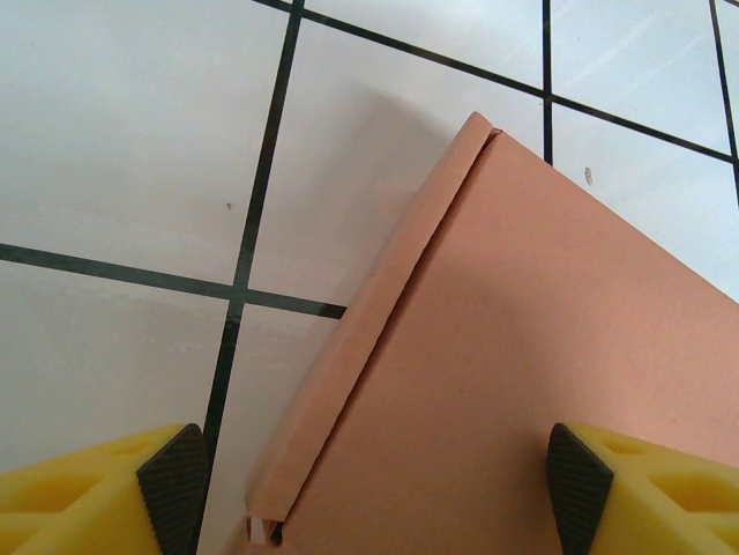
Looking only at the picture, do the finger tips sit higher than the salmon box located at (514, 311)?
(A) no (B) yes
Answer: (A)
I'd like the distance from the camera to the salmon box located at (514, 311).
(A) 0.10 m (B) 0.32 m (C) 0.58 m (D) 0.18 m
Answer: (A)
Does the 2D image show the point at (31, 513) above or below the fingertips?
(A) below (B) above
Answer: (A)
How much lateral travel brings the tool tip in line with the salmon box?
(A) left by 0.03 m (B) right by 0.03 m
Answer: (B)
